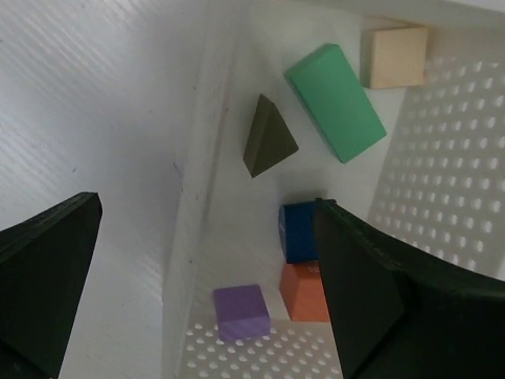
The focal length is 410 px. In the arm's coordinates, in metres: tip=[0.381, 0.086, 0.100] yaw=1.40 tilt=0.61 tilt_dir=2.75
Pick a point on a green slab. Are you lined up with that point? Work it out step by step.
Green slab: pixel (325, 83)
Going straight down, the gripper lands at: (188, 153)
Gap right in the picture ≈ 0.072 m
Gap up in the picture ≈ 0.036 m
Picture right, in the arm's axes = (cos(yaw), sin(yaw)) = (cos(1.40), sin(1.40)) = (0.170, 0.985)
Picture up, in the arm's axes = (-sin(yaw), cos(yaw)) = (-0.985, 0.170)
Move = gap right × picture right + gap up × picture up = 0.072 × (0.170, 0.985) + 0.036 × (-0.985, 0.170) = (-0.023, 0.077) m
New position = tip + move = (0.381, 0.086) + (-0.023, 0.077) = (0.358, 0.163) m
Length of the move = √((-0.023)² + 0.077²) = 0.080 m
Lined up (within 0.02 m)? 0.080 ≥ 0.02, so no
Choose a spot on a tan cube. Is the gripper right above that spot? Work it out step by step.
Tan cube: pixel (394, 51)
Going straight down, the gripper lands at: (188, 153)
Gap right in the picture ≈ 0.111 m
Gap up in the picture ≈ 0.052 m
Picture right, in the arm's axes = (cos(yaw), sin(yaw)) = (cos(1.40), sin(1.40)) = (0.170, 0.985)
Picture up, in the arm's axes = (-sin(yaw), cos(yaw)) = (-0.985, 0.170)
Move = gap right × picture right + gap up × picture up = 0.111 × (0.170, 0.985) + 0.052 × (-0.985, 0.170) = (-0.032, 0.118) m
New position = tip + move = (0.381, 0.086) + (-0.032, 0.118) = (0.349, 0.204) m
Length of the move = √((-0.032)² + 0.118²) = 0.122 m
Lined up (within 0.02 m)? 0.122 ≥ 0.02, so no
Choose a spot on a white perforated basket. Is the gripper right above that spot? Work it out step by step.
White perforated basket: pixel (448, 184)
Going straight down, the gripper lands at: (188, 153)
Gap right in the picture ≈ 0.124 m
Gap up in the picture ≈ -0.010 m
Picture right, in the arm's axes = (cos(yaw), sin(yaw)) = (cos(1.40), sin(1.40)) = (0.170, 0.985)
Picture up, in the arm's axes = (-sin(yaw), cos(yaw)) = (-0.985, 0.170)
Move = gap right × picture right + gap up × picture up = 0.124 × (0.170, 0.985) + (-0.010) × (-0.985, 0.170) = (0.031, 0.120) m
New position = tip + move = (0.381, 0.086) + (0.031, 0.120) = (0.412, 0.206) m
Length of the move = √(0.031² + 0.120²) = 0.124 m
Lined up (within 0.02 m)? 0.124 ≥ 0.02, so no
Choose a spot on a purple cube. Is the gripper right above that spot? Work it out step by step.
Purple cube: pixel (242, 312)
Going straight down, the gripper lands at: (188, 153)
Gap right in the picture ≈ 0.029 m
Gap up in the picture ≈ -0.099 m
Picture right, in the arm's axes = (cos(yaw), sin(yaw)) = (cos(1.40), sin(1.40)) = (0.170, 0.985)
Picture up, in the arm's axes = (-sin(yaw), cos(yaw)) = (-0.985, 0.170)
Move = gap right × picture right + gap up × picture up = 0.029 × (0.170, 0.985) + (-0.099) × (-0.985, 0.170) = (0.102, 0.012) m
New position = tip + move = (0.381, 0.086) + (0.102, 0.012) = (0.483, 0.098) m
Length of the move = √(0.102² + 0.012²) = 0.103 m
Lined up (within 0.02 m)? 0.103 ≥ 0.02, so no
